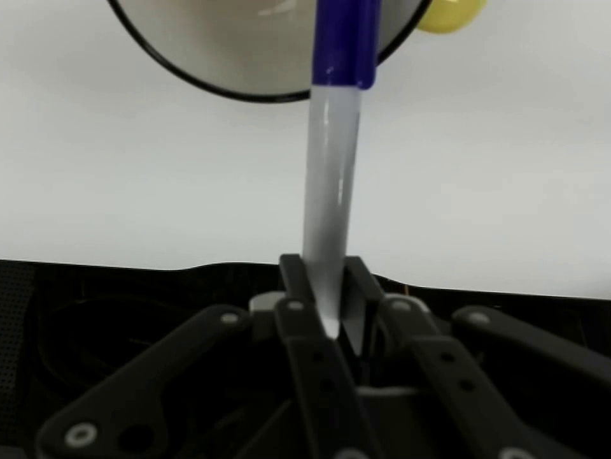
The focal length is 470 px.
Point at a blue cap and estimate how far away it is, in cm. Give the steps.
Position in the image: (345, 44)
Opposite edges: (315, 41), (376, 45)
Size in the image = √((376 − 315)² + (45 − 41)²) = 61 px
Actual size ≈ 1.8 cm
Depth = focal length × actual size ÷ size in the image = 470 × 1.8 ÷ 61 = 13.9 cm
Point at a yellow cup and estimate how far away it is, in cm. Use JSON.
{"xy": [238, 51], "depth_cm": 17.6}
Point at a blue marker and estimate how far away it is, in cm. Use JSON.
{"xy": [331, 165], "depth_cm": 14.6}
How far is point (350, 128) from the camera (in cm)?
14.2
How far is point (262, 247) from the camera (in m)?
0.436
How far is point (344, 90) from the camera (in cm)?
13.7
